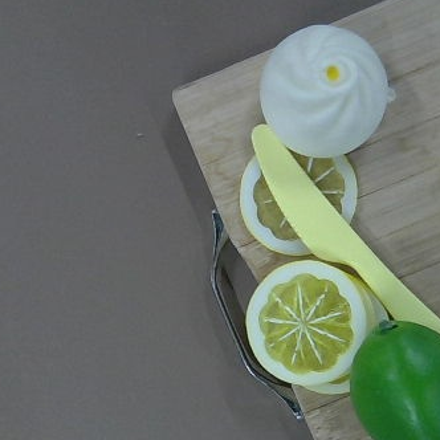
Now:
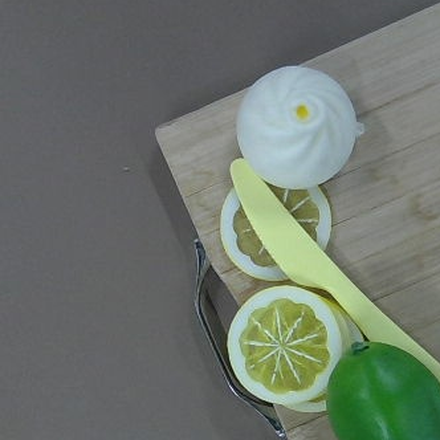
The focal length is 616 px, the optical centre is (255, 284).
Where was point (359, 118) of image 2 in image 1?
[390, 83]
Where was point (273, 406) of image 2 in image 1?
[292, 387]
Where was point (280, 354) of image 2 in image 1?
[301, 332]
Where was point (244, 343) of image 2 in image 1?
[264, 321]
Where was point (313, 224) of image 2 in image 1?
[338, 196]
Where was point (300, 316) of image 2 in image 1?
[323, 292]
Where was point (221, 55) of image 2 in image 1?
[243, 14]
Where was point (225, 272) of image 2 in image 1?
[244, 245]
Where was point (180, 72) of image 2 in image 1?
[199, 32]
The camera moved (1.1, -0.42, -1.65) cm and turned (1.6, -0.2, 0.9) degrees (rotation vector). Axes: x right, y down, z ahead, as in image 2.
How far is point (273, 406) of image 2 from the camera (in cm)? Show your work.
Match in image 1: (292, 387)
Lens distortion: small
Without the rotation = (292, 387) rotated by (-1.6, 0.2, -0.9) degrees = (296, 404)
Shift in x = 296 - 273 = 23 px
Pixels from centre = 296 - 255 = 41 px
Depth = (focal length × move right - pixels from centre × move ahead) / shift = (616 × 1.1 - 41 × (-1.65)) / 23 = (677.6 - (-67.65)) / 23 = 745.25 / 23 = 32.4 cm
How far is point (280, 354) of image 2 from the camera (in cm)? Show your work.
Match in image 1: (301, 332)
Lens distortion: small
Without the rotation = (301, 332) rotated by (-1.6, 0.2, -0.9) degrees = (304, 349)
Shift in x = 304 - 280 = 24 px
Pixels from centre = 304 - 255 = 49 px
Depth = (focal length × move right - pixels from centre × move ahead) / shift = (616 × 1.1 - 49 × (-1.65)) / 24 = (677.6 - (-80.85)) / 24 = 758.45 / 24 = 31.6 cm
